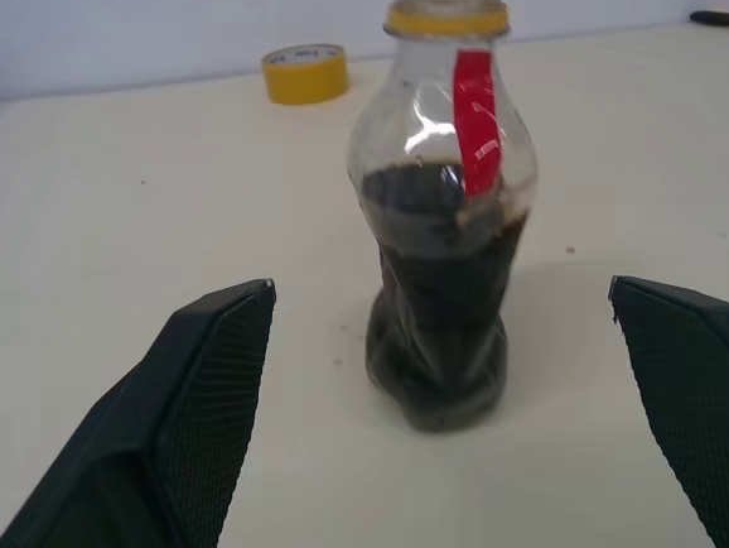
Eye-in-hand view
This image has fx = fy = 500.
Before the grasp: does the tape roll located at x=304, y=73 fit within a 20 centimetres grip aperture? yes
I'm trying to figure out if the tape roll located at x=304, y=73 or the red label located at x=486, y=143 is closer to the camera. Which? red label
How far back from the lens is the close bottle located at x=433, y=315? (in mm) 159
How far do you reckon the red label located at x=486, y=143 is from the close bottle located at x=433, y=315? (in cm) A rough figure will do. 6
